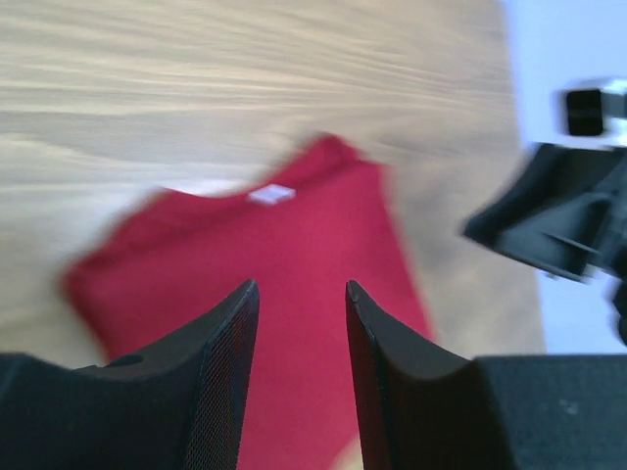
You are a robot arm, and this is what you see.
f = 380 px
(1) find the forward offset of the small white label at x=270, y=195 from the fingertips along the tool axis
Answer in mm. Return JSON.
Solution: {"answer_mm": 114}
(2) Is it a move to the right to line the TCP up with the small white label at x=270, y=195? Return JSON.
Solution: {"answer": false}
